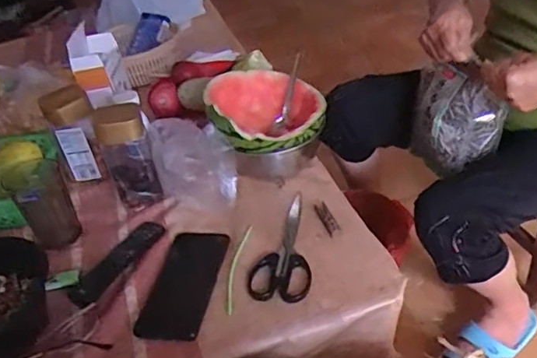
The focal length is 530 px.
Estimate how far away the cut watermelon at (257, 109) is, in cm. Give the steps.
Edge pixels: (205, 109), (326, 109)
Physical span across the line of sight ≈ 18.4 cm
Apparent span = 326 − 205 = 121 px
Depth = focal length × physical span / apparent span = 530 × 18.4 / 121 = 80.6 cm
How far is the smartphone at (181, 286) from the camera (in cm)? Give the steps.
Edge pixels: (200, 232), (162, 340)
Physical span across the line of sight ≈ 14.1 cm
Apparent span = √((200 − 162)² + (340 − 232)²) = 114 px
Depth = focal length × physical span / apparent span = 530 × 14.1 / 114 = 65.6 cm
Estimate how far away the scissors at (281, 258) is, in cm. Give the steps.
Edge pixels: (301, 200), (247, 290)
Physical span across the line of sight ≈ 13.7 cm
Apparent span = √((301 − 247)² + (290 − 200)²) = 105 px
Depth = focal length × physical span / apparent span = 530 × 13.7 / 105 = 69.2 cm
